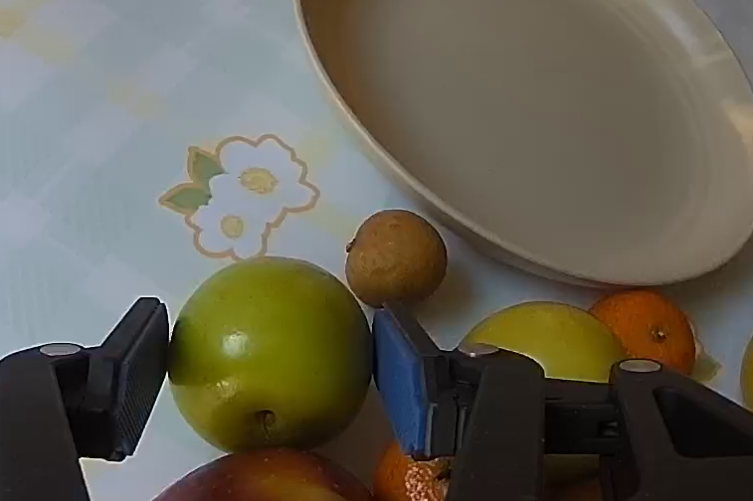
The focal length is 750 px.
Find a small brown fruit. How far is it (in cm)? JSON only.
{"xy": [393, 255], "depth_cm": 20.1}
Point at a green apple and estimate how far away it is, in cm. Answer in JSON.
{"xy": [272, 359], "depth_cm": 14.1}
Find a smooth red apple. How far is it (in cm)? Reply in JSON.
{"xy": [250, 488], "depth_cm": 13.0}
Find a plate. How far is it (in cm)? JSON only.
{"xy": [526, 72], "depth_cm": 28.1}
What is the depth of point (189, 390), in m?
0.15
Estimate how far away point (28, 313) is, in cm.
19.3
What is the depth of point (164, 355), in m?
0.14
